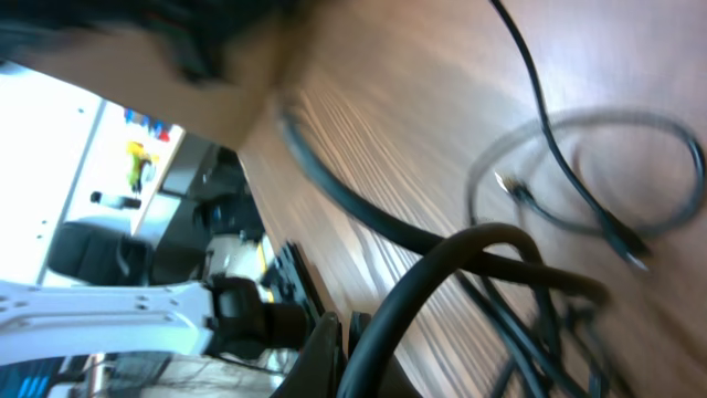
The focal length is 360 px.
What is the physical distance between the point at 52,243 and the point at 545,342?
317.8 cm

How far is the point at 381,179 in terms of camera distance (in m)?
0.48

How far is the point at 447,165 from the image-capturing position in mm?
404

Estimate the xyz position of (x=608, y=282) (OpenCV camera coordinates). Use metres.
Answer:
(0.195, 0.064, 0.267)

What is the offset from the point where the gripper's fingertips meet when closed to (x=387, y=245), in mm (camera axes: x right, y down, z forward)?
(46, 24, 347)

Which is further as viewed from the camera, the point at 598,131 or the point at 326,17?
the point at 326,17

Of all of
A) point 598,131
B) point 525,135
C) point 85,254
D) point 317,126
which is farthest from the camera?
point 85,254

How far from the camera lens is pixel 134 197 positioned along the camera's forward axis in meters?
2.05

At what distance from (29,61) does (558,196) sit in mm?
866

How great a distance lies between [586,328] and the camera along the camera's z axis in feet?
0.89

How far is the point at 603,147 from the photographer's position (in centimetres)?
29.1

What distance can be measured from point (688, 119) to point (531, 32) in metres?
0.17

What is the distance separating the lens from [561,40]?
34.1 cm

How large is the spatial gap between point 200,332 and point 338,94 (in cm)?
41.9

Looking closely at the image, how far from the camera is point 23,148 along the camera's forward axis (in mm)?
2119

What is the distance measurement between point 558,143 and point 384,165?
21.4 centimetres

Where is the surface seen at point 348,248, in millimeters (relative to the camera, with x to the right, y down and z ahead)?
(-2, 69, 496)

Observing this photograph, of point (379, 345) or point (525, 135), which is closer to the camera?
point (379, 345)

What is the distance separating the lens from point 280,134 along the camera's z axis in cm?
73.7

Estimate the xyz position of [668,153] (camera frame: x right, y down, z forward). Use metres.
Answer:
(0.234, -0.033, 0.260)

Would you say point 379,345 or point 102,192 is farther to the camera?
point 102,192

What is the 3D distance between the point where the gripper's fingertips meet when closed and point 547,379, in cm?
24.5

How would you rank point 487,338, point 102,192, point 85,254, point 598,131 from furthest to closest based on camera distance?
point 85,254
point 102,192
point 487,338
point 598,131

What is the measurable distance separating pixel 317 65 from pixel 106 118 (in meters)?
1.99

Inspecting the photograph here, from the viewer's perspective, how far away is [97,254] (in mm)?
2378

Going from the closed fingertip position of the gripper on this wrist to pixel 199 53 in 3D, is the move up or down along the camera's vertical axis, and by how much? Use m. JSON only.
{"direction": "up", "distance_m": 0.103}

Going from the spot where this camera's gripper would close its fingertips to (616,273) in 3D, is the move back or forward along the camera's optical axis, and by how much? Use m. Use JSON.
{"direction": "forward", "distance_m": 0.170}
